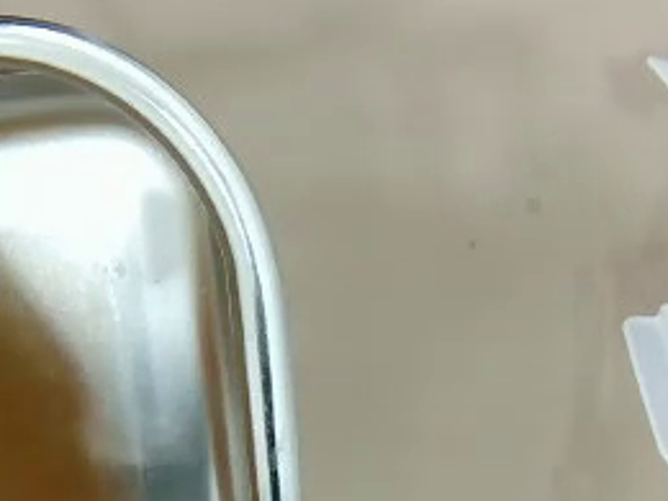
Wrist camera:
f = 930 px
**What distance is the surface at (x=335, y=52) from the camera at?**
About 33.5 cm from the camera.

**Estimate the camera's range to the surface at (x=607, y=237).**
Estimated at 33.8 cm.

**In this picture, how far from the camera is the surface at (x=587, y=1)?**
The surface at (x=587, y=1) sits about 32.8 cm away.

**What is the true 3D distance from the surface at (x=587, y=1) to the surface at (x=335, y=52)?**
I get 9.4 cm.

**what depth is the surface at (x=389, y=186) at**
Around 34.0 cm.

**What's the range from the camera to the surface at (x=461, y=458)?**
35.1 cm from the camera.

